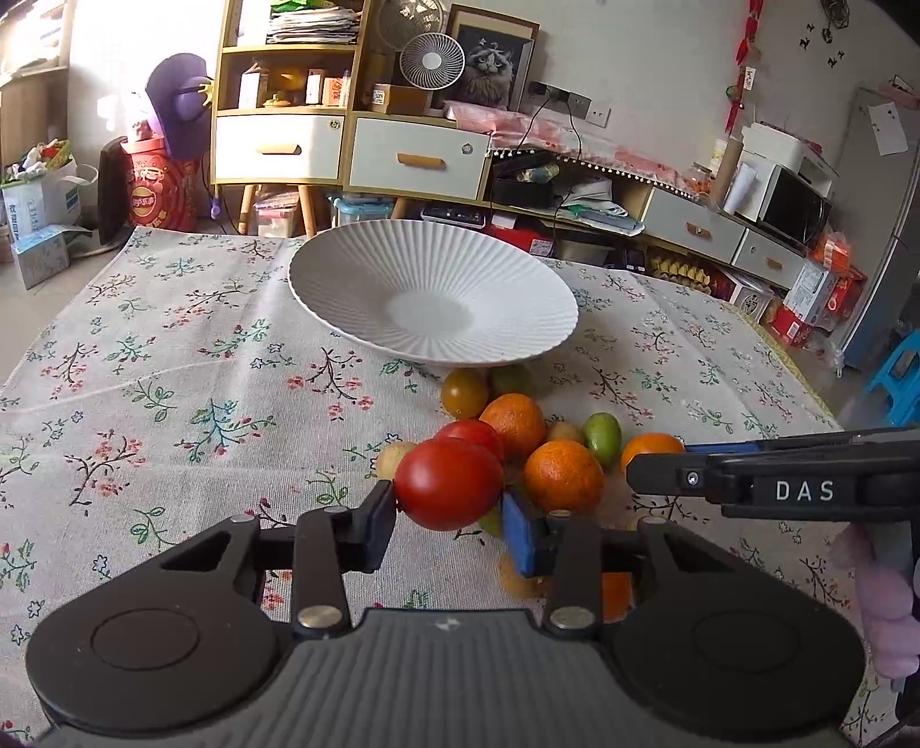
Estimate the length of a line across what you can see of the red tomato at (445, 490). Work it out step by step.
True span ≈ 3.3 cm
Endpoints: (435, 530), (460, 439)
Apparent span = √((460 - 435)² + (530 - 439)²) = 94 px
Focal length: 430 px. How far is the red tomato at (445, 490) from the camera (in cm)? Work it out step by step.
Depth = focal length · true span / apparent span = 430 · 3.3 / 94 = 15.1 cm
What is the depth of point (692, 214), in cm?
117.6
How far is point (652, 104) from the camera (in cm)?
115.8
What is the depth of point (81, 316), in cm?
25.0
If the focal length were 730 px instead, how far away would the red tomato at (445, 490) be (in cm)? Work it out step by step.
Depth = focal length · true span / apparent span = 730 · 3.3 / 94 = 25.6 cm
